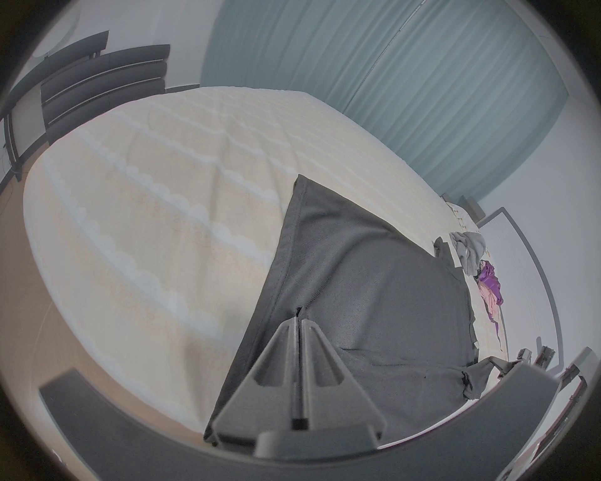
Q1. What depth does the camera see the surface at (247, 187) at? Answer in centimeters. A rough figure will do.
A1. 19 cm.

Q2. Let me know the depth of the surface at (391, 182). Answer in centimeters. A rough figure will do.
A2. 48 cm.

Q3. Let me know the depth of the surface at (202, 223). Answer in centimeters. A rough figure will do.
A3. 14 cm.

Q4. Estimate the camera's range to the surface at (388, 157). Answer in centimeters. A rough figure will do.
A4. 73 cm.

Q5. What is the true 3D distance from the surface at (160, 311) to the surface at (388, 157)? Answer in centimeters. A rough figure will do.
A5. 99 cm.

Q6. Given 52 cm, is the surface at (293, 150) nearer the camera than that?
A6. Yes.

